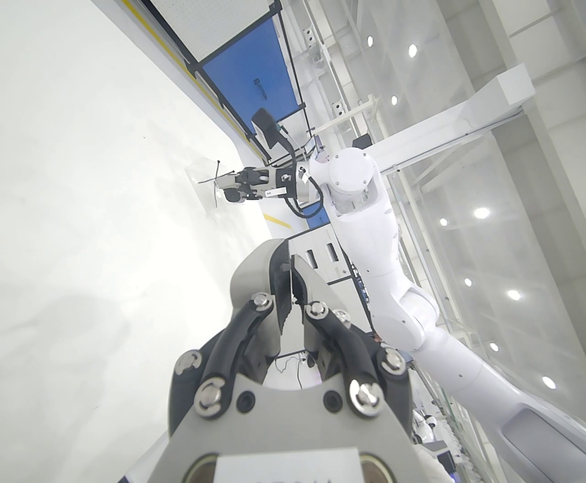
So how far away from us is the spot at (448, 17) in this picture? Reply in plain English. Approximately 273.1 centimeters.
Tell me how far into the scene the spot at (78, 265) sits, measured from the camera. Reply in plain English. 17.3 centimeters from the camera.
Which of the spot at (184, 258) or the spot at (427, 145) is the shorter distance from the camera? Reply in plain English. The spot at (184, 258), by the look of it.
Tell me the distance from the camera to the spot at (87, 78). Reply in plain English. Maybe 24.2 centimeters.
